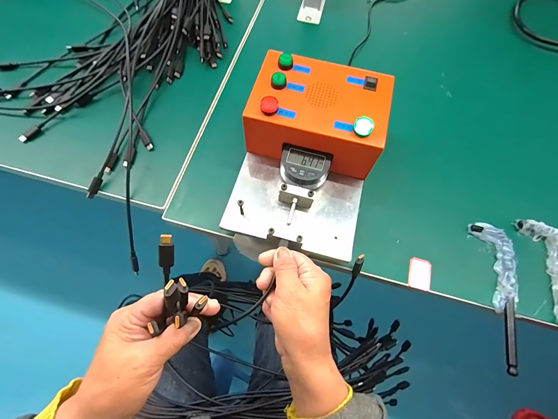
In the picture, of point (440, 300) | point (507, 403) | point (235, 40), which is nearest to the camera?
point (235, 40)

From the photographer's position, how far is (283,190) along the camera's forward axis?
0.316 metres

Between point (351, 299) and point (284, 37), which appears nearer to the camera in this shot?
point (284, 37)

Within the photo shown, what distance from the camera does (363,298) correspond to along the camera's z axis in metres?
1.567

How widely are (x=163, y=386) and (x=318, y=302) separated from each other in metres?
0.341

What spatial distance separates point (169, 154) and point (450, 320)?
4.387ft

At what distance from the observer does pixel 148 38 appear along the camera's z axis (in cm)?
43.4

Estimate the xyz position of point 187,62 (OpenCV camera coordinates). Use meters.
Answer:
(-0.142, -0.227, 0.445)

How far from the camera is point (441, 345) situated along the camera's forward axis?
1213 mm

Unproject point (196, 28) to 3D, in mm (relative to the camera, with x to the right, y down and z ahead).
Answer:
(-128, -280, 447)

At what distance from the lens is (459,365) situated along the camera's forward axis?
1.123 meters

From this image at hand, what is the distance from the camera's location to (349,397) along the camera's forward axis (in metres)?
0.247

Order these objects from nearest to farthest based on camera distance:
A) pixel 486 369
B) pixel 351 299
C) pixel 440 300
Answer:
pixel 486 369
pixel 440 300
pixel 351 299

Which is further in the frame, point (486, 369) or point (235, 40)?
point (486, 369)

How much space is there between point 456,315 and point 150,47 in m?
1.411

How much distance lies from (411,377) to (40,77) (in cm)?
153.3

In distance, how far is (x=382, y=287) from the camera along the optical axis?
1533 mm

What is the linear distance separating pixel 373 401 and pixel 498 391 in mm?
1061

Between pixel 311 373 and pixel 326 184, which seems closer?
pixel 311 373

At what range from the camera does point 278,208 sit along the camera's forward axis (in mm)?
332

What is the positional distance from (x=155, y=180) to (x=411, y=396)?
137.4 cm

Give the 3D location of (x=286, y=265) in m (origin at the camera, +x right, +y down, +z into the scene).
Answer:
(0.007, 0.053, 0.271)

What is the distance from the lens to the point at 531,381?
0.947 meters
